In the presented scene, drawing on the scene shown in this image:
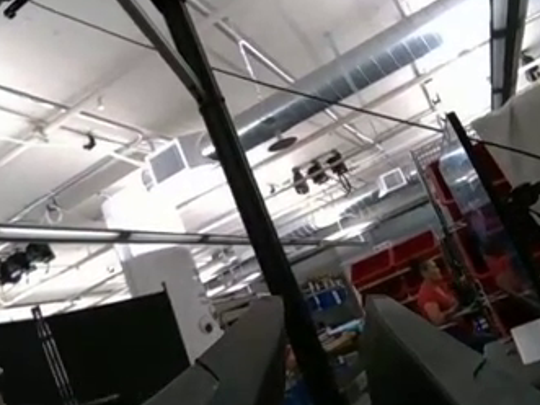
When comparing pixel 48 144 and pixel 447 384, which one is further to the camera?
pixel 48 144

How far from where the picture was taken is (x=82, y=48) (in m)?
3.082

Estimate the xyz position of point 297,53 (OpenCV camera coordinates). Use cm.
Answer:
(20.0, -108.5, 390.0)

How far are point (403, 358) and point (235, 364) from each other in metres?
0.026

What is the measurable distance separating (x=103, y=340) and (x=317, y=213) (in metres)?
3.209

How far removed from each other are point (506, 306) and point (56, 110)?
2916mm

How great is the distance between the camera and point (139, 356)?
2873mm

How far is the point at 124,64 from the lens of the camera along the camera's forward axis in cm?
335.1

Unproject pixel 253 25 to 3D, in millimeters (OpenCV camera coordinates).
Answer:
(-107, -1137, 3452)

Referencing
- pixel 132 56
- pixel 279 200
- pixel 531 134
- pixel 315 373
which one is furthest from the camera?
pixel 279 200

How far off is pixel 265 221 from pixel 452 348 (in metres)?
0.729

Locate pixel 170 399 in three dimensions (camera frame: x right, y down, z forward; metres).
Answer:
(-0.012, 0.024, 0.062)

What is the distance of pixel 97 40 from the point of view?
307.6 cm

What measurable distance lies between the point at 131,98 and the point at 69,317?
169.7 centimetres

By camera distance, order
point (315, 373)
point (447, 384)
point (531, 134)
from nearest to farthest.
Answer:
point (447, 384) → point (315, 373) → point (531, 134)

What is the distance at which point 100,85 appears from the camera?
3.453 metres

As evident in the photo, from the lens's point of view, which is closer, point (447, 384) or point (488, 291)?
point (447, 384)

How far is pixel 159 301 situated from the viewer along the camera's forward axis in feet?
10.591

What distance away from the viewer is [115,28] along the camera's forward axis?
10.015 feet

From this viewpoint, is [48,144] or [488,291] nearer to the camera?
[488,291]

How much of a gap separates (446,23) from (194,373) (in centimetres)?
394.2

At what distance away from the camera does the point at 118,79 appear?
3.443 meters

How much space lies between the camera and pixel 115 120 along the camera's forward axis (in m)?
3.864
